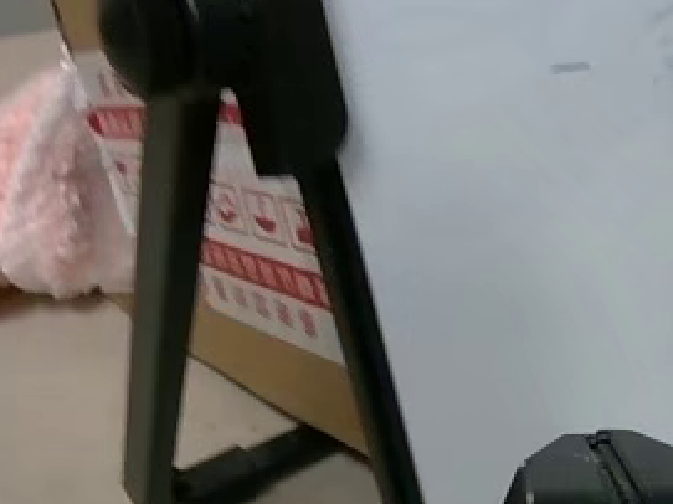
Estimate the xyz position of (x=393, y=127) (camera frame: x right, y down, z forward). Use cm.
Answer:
(0.8, -1.6, 13.2)

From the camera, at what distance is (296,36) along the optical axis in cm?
12.3

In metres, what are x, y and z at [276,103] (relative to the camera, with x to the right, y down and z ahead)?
(-0.007, -0.017, 0.122)

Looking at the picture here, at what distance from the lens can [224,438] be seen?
24.9 centimetres

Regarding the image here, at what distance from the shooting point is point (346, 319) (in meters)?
0.133

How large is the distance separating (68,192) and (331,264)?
212 millimetres

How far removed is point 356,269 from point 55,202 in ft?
0.705

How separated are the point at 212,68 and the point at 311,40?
0.044 ft

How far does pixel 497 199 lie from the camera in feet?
0.457

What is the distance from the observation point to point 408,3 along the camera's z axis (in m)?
0.132

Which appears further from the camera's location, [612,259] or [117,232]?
[117,232]

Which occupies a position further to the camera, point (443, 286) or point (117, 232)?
point (117, 232)

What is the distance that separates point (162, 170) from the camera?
0.138 metres

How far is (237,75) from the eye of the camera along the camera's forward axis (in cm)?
12.0

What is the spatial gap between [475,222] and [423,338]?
18 millimetres

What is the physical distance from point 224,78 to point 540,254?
0.052 metres

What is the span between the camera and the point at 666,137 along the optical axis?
0.153 meters

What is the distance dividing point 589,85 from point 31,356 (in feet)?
0.712

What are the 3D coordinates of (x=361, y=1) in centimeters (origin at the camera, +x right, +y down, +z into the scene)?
(0.4, -3.1, 12.9)

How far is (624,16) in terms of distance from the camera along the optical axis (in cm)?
14.8
